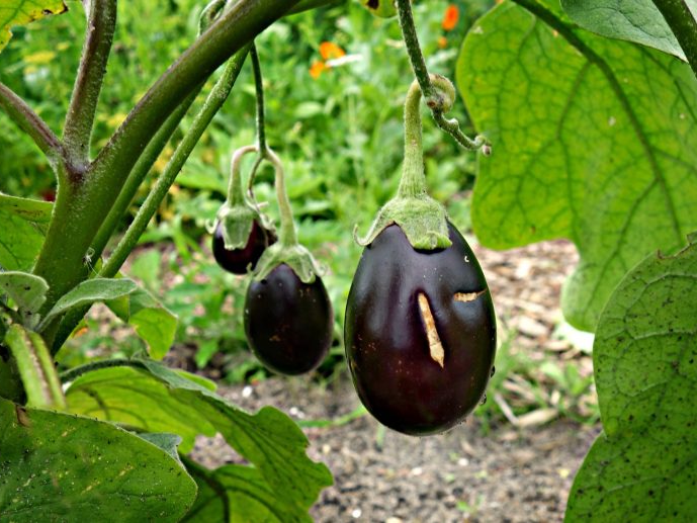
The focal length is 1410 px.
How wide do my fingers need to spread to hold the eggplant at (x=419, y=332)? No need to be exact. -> Somewhere near 72 mm.
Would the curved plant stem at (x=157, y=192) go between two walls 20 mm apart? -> yes
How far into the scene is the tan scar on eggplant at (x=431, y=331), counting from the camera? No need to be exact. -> Roughly 662 mm.
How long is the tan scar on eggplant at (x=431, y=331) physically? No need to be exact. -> Estimated 36 mm.
